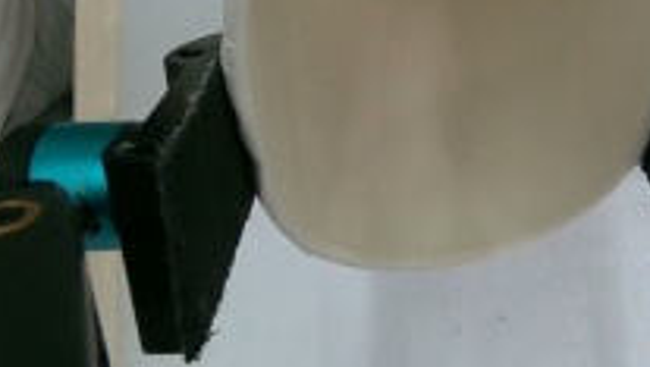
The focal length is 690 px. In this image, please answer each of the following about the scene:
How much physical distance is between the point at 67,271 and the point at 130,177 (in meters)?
0.01

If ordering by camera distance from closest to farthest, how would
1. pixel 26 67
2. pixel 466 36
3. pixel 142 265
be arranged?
pixel 142 265 < pixel 466 36 < pixel 26 67

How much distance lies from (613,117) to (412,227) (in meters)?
0.04

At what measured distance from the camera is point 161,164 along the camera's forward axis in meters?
0.07

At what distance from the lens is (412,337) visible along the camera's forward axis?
0.673ft

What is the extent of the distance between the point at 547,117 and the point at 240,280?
12.0cm

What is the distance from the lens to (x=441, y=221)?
114 millimetres

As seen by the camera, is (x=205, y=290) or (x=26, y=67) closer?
(x=205, y=290)

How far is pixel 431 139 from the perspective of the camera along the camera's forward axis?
12.0 centimetres

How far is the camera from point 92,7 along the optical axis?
0.22m

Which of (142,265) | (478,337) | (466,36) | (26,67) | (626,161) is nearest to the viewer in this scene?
(142,265)

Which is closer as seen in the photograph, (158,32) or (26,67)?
(158,32)

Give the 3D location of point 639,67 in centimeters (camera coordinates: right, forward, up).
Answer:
(4.7, 9.7, 1.7)

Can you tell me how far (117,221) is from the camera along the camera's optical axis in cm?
7.8

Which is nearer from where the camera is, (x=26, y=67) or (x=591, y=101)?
(x=591, y=101)

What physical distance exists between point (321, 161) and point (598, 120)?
0.04m

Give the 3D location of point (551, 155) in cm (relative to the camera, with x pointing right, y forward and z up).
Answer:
(3.8, 11.2, 0.5)

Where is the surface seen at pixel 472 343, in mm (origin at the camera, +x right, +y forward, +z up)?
(44, 205, -47)

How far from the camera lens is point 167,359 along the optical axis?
0.674 feet

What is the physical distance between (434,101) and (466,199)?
0.064ft

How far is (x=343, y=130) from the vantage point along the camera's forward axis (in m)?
0.11

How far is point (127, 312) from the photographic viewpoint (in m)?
0.21
